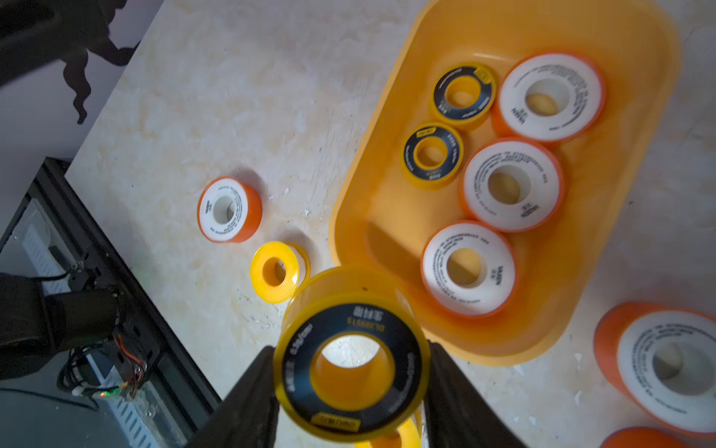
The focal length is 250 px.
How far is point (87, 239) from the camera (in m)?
0.38
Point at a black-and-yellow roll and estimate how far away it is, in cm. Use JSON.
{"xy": [349, 405], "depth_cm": 8.8}
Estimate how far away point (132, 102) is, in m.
0.39
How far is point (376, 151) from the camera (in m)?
0.22
